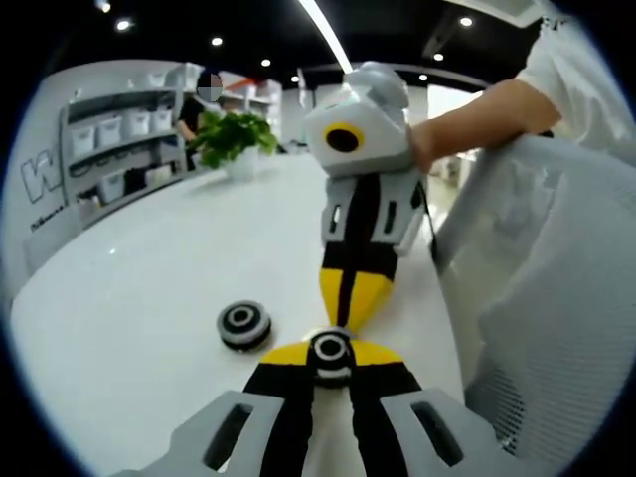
Q1. From where the camera sits, does the potted plant at (234, 139) lie nearer than the spot at pixel (326, 213)?
A1. No

Q2. Is the spot at pixel (465, 203) nearer than 47cm to the camera or not?
A2. Yes

Q3. farther from camera: the spot at pixel (483, 359) than the spot at pixel (474, 129)?
A3. No

Q4. the spot at pixel (336, 286) further from lens than the spot at pixel (463, 299)
A4. No

